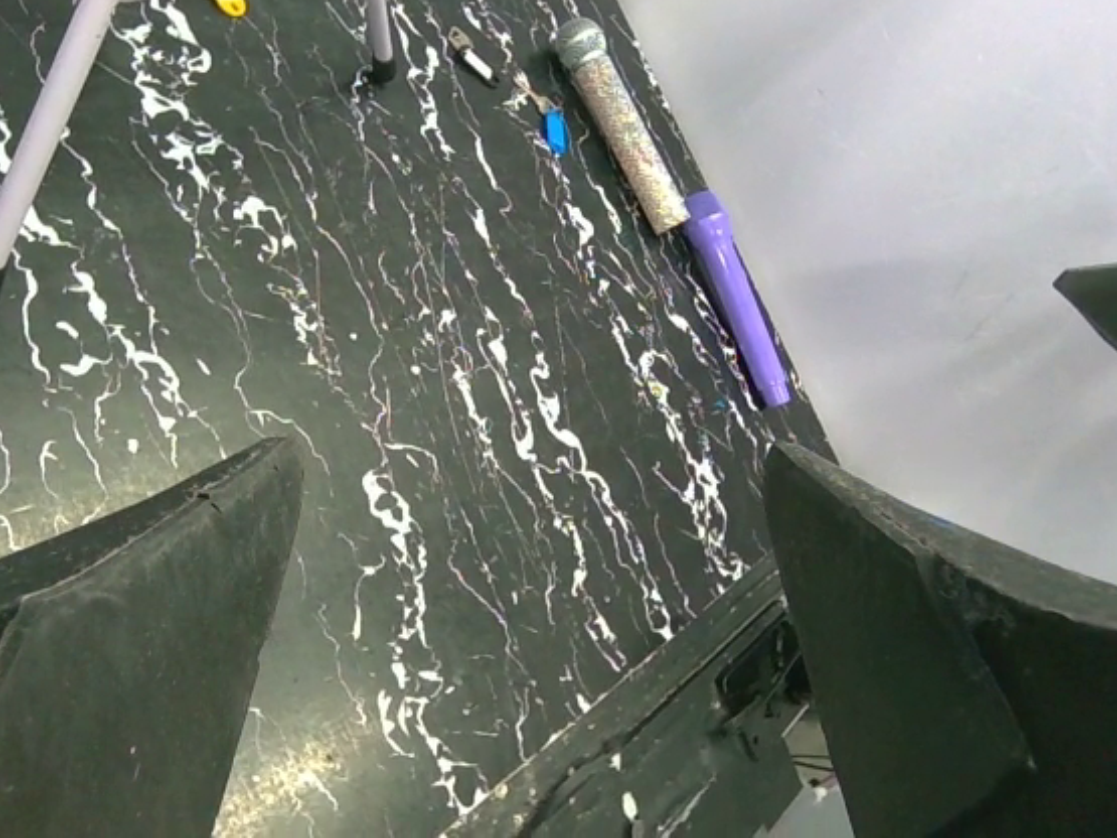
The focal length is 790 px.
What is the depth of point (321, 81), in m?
0.578
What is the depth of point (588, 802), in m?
0.506
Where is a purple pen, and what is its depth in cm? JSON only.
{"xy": [709, 234], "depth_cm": 80.8}
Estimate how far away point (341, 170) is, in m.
0.560
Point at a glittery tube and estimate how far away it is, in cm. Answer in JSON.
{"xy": [580, 41], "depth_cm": 77.1}
